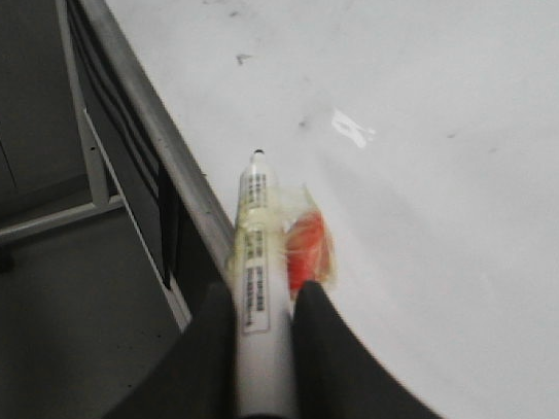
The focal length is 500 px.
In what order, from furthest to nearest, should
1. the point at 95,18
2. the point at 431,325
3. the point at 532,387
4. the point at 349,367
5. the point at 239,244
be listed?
the point at 95,18, the point at 431,325, the point at 532,387, the point at 239,244, the point at 349,367

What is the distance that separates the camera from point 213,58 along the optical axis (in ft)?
1.056

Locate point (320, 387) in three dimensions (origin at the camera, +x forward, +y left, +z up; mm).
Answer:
(78, -6, -27)

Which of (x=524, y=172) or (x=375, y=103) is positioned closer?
(x=524, y=172)

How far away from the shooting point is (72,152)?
1112mm

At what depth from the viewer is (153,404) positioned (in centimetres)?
7.0

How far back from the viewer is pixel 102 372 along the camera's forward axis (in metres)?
1.076

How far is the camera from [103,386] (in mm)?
1059

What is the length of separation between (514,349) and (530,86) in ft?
0.350

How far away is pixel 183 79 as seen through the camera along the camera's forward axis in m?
0.334

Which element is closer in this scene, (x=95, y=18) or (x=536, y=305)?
(x=536, y=305)

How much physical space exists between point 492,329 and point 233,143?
169mm

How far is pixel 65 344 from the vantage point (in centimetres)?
110.6

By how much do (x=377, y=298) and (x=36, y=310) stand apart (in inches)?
43.60

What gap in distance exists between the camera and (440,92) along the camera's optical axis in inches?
9.20

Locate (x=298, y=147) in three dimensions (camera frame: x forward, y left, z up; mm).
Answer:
(270, -10, 33)

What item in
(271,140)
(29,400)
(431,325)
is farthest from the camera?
(29,400)

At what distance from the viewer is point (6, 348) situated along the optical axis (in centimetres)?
109.2

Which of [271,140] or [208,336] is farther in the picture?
[271,140]

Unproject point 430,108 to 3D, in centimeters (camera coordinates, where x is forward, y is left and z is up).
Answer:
(23.4, -7.0, 4.7)

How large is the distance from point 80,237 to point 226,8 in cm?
106.4

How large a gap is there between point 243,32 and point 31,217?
1084 millimetres

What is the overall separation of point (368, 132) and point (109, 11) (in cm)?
26.4
